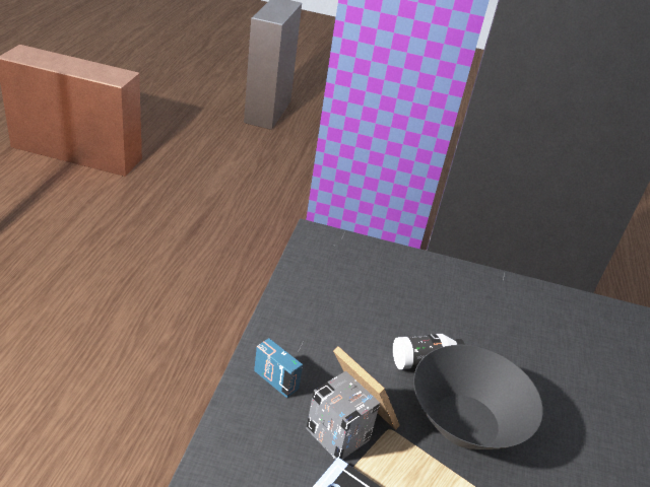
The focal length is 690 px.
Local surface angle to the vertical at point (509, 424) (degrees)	36
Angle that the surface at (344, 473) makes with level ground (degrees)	0
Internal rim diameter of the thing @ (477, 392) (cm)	19.7
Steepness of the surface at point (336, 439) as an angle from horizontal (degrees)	90
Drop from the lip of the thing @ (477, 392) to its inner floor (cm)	6.9
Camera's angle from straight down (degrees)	53
